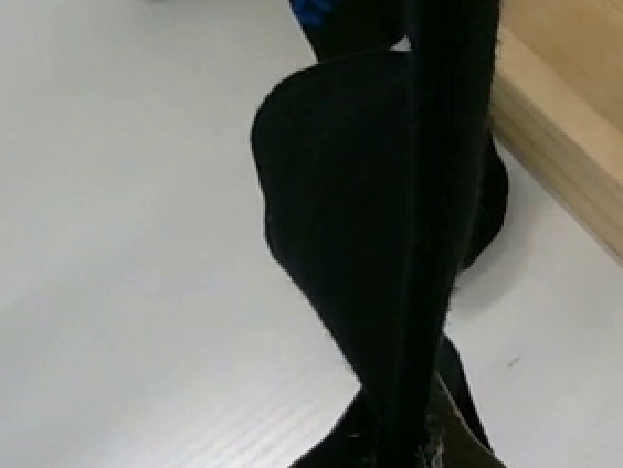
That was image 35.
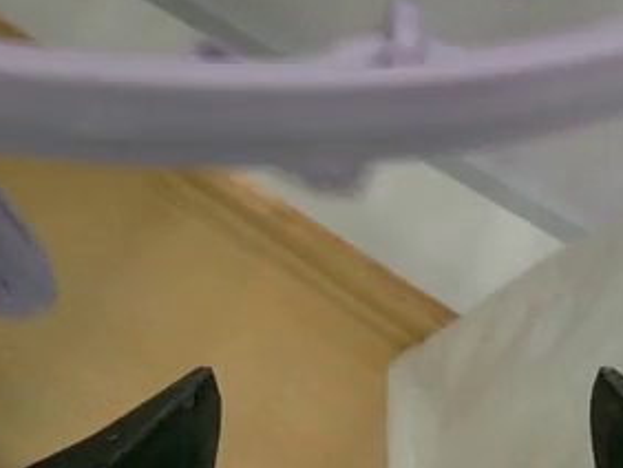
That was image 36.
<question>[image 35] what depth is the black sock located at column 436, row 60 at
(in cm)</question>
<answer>The camera is 7.3 cm from the black sock located at column 436, row 60.</answer>
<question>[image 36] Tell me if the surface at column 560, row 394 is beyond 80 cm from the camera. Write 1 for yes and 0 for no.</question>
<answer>0</answer>
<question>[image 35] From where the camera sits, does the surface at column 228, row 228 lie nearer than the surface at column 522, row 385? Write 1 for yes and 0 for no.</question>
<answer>0</answer>
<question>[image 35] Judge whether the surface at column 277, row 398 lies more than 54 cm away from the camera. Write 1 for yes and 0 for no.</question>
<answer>0</answer>
